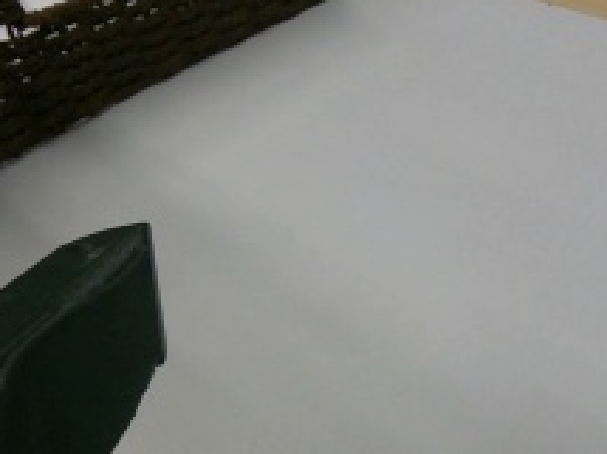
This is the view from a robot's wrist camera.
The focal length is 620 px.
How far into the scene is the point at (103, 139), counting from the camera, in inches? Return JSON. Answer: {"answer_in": 14.7}
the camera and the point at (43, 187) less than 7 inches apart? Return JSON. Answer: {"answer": false}
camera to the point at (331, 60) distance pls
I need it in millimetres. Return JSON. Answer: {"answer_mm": 404}
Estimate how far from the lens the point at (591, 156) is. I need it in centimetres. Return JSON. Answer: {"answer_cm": 30.4}
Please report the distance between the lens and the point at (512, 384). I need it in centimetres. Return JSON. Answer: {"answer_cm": 22.5}
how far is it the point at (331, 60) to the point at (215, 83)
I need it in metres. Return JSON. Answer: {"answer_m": 0.076}
